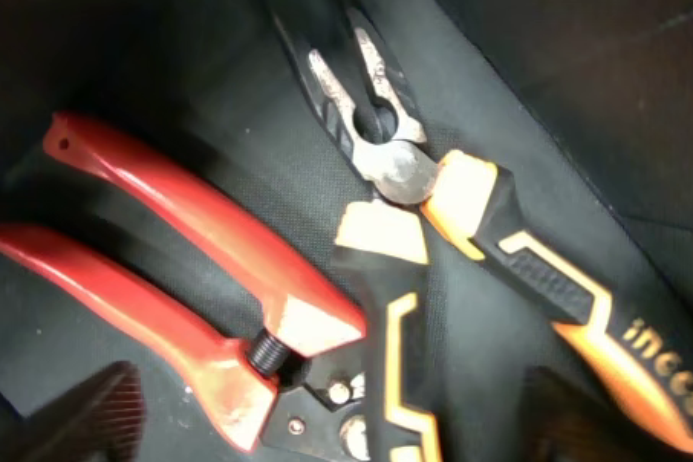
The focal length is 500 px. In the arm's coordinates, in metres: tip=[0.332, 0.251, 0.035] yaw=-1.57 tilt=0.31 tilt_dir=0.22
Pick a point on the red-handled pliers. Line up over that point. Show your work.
Red-handled pliers: at (303, 419)
Going straight down, the gripper lands at: (339, 334)
Error right in the image ≈ -0.009 m
Error up in the image ≈ -0.025 m
Image right, in the arm's axes = (cos(yaw), sin(yaw)) = (cos(-1.57), sin(-1.57)) = (0.001, -1.000)
Image up, in the arm's axes = (-sin(yaw), cos(yaw)) = (1.000, 0.001)
Move = error right · image right + error up · image up = -0.009 · (0.001, -1.000) + (-0.025) · (1.000, 0.001) = (-0.025, 0.009) m
Target = tip + move = (0.332, 0.251) + (-0.025, 0.009) = (0.307, 0.260) m
Distance to move = √((-0.025)² + 0.009²) = 0.027 m
Lined up to begin with (within 0.02 m)? 0.027 ≥ 0.02, so no
